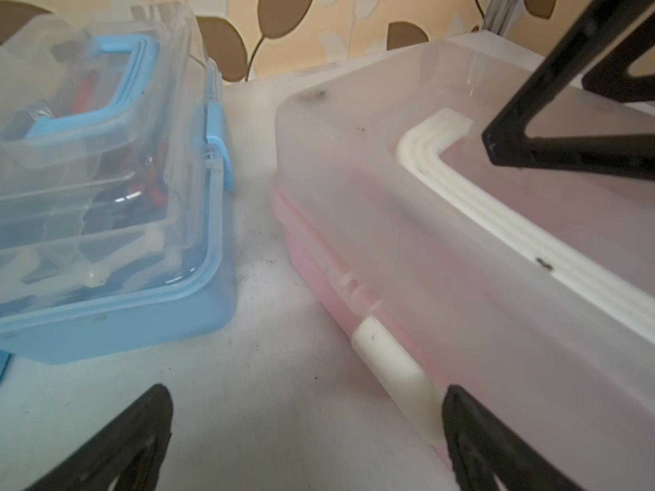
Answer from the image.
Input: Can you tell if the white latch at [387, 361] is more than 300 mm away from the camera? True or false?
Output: false
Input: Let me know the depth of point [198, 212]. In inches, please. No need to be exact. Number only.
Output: 6
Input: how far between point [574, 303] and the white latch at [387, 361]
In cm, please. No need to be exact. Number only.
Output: 7
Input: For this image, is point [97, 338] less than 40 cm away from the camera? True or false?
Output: true
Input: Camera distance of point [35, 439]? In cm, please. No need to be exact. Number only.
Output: 16
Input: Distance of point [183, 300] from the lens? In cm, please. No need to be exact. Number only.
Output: 15
